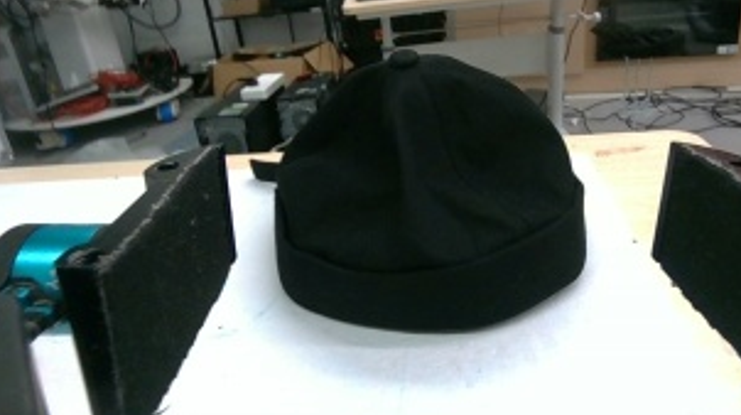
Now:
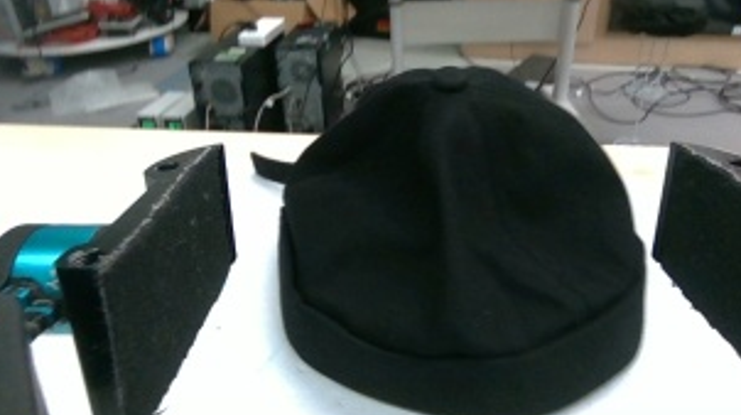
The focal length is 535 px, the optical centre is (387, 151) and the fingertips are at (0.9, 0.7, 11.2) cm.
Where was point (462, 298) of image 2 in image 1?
[421, 224]
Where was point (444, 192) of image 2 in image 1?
[403, 145]
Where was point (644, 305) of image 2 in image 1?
[585, 237]
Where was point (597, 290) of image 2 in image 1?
[537, 215]
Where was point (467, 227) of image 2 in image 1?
[424, 172]
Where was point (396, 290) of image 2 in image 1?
[368, 228]
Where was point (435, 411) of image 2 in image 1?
[407, 326]
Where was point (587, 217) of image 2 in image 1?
[528, 161]
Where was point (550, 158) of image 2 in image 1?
[492, 114]
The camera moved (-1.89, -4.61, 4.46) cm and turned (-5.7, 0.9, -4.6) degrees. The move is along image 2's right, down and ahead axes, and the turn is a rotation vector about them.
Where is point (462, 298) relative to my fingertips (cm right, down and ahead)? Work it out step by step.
In image 1: (421, 224)
Lens distortion: small
With the camera's turn undone = (421, 224) rotated by (5.7, -0.9, 4.6) degrees = (409, 172)
Parallax in y = 172 - 298 = -126 px
Pixels from centre = 172 - 151 = 21 px
Depth = (focal length × move down - pixels from centre × move ahead) / parallax = (535 × (-4.61) - 21 × 4.46) / (-126) = (-2466.35 - 93.66) / (-126) = -2560.01 / (-126) = 20.3 cm
Right of the camera = (x - centre x) × depth / focal length = (462 - 387) × 20.3 / 535 = 2.8 cm
Down from the camera = (y - centre y) × depth / focal length = (298 - 151) × 20.3 / 535 = 5.6 cm
From the fingertips = (right, down, depth) - fingertips = (2.8, 5.6, 20.3) - (0.9, 0.7, 11.2) = (1.9, 4.9, 9.1) cm
Between the fingers? no
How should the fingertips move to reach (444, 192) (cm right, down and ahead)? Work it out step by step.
In image 1: (403, 145)
Lens distortion: small
With the camera's turn undone = (403, 145) rotated by (5.7, -0.9, 4.6) degrees = (397, 93)
Parallax in y = 93 - 192 = -99 px
Pixels from centre = 93 - 151 = -58 px
Depth = (focal length × move down - pixels from centre × move ahead) / parallax = (535 × (-4.61) - (-58) × 4.46) / (-99) = (-2466.35 - (-258.68)) / (-99) = -2207.67 / (-99) = 22.3 cm
Right of the camera = (x - centre x) × depth / focal length = (444 - 387) × 22.3 / 535 = 2.4 cm
Down from the camera = (y - centre y) × depth / focal length = (192 - 151) × 22.3 / 535 = 1.7 cm
From the fingertips = (right, down, depth) - fingertips = (2.4, 1.7, 22.3) - (0.9, 0.7, 11.2) = (1.5, 1.0, 11.1) cm
Between the fingers? no
